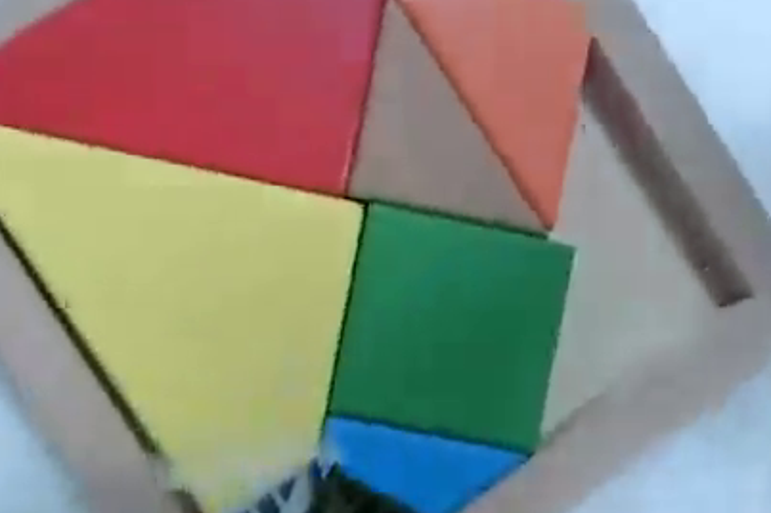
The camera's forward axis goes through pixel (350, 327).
(1) where is the green square relative to the camera? answer as x, y, z in inches, using x right, y down, z forward.
Solution: (0.6, -0.1, 5.3)
